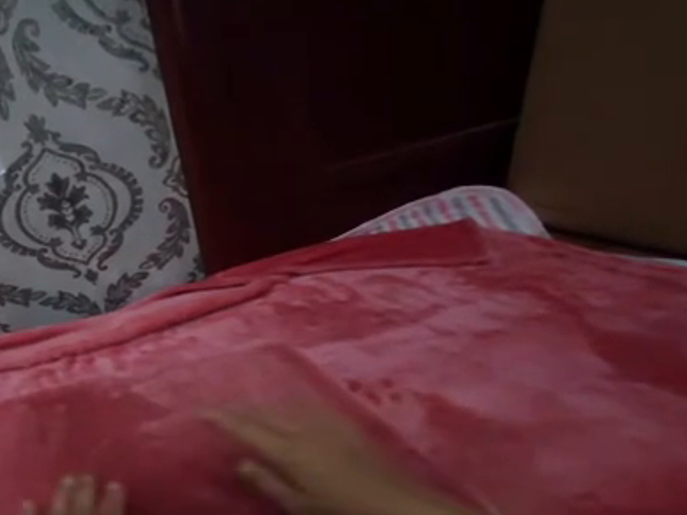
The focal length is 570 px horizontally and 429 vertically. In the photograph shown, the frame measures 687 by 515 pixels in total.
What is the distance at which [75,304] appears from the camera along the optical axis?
794 millimetres

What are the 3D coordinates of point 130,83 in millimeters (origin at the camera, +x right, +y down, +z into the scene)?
(-243, -289, 718)

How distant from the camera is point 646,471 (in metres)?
0.573

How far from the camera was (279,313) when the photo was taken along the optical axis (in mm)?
801

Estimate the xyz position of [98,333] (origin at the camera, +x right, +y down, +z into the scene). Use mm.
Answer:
(-285, 123, 701)

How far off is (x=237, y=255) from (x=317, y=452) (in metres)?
0.599

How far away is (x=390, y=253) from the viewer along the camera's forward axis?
0.968 meters

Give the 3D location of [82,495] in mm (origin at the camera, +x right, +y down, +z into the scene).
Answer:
(-153, 209, 341)

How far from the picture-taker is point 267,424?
385 millimetres

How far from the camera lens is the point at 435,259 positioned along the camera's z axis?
942 millimetres

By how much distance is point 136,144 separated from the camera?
2.496 feet

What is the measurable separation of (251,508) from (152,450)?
10.0 centimetres

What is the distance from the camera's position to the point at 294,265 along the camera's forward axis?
0.928 metres

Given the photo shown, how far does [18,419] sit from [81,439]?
8.3 centimetres

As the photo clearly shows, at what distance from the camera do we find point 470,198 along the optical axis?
111.3 centimetres
